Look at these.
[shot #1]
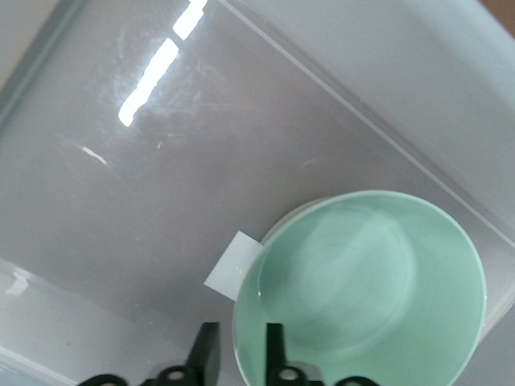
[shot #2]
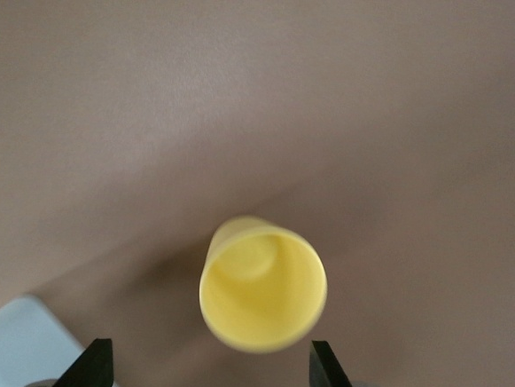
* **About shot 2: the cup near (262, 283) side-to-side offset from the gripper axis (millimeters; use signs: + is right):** 32
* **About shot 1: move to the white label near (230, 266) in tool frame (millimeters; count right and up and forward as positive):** (-9, 23, 42)
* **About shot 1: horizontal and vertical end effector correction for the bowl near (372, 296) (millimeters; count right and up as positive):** (71, 2)
